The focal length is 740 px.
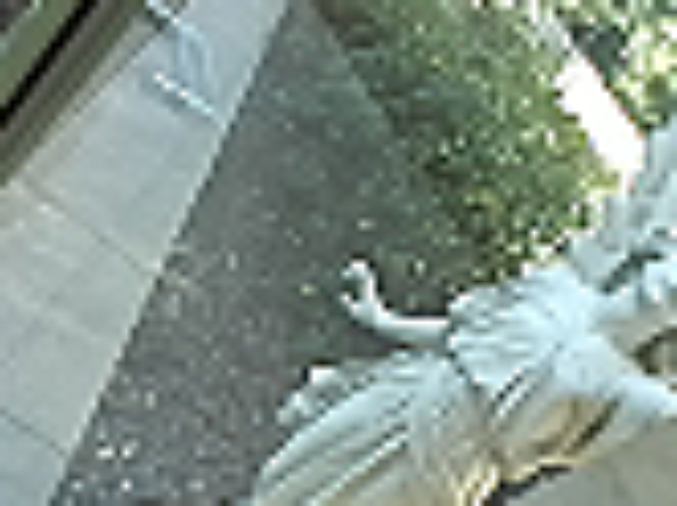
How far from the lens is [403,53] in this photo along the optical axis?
0.505 m

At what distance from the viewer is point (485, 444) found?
2.879ft

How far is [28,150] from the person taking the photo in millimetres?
711

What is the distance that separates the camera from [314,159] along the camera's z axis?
1.926ft

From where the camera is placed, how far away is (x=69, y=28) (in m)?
0.603

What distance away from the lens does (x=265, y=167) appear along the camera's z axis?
612mm

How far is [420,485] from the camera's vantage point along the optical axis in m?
0.927

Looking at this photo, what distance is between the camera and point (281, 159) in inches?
23.61

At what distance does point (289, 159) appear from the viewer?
23.49 inches
